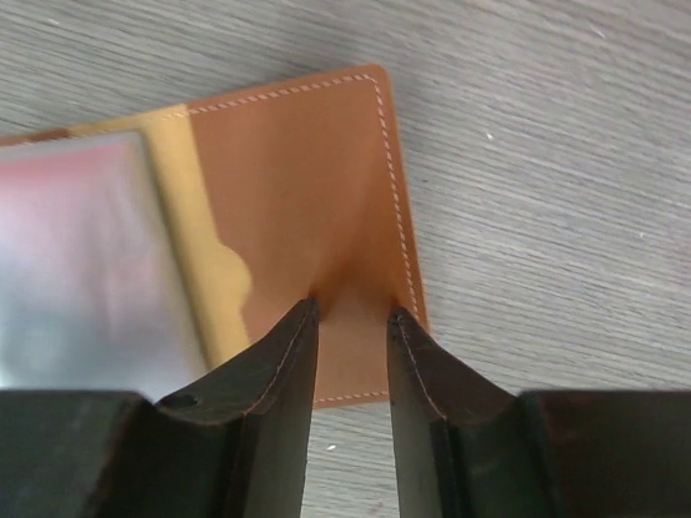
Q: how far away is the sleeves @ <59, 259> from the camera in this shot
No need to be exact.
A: 0.15 metres
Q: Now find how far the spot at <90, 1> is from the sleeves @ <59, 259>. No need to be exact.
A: 0.08 metres
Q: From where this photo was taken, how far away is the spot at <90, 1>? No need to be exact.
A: 0.15 metres
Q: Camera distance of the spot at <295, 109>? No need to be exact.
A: 0.15 metres
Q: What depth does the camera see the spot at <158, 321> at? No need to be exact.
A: 0.16 metres
